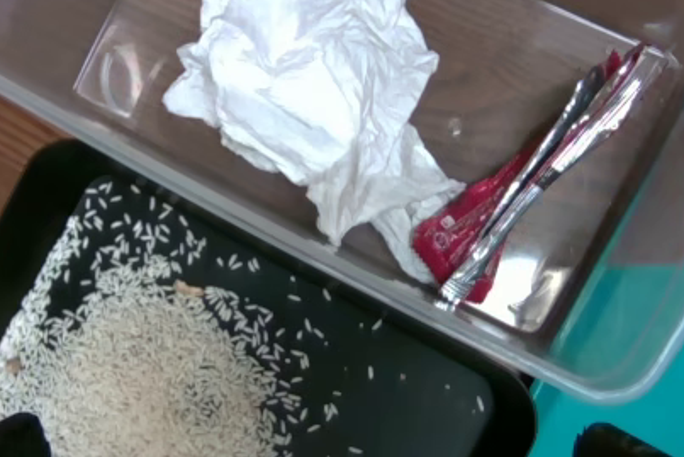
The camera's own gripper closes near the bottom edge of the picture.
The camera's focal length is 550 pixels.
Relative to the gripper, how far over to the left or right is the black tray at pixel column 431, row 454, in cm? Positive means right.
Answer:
6
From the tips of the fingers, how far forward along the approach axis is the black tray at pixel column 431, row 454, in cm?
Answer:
13
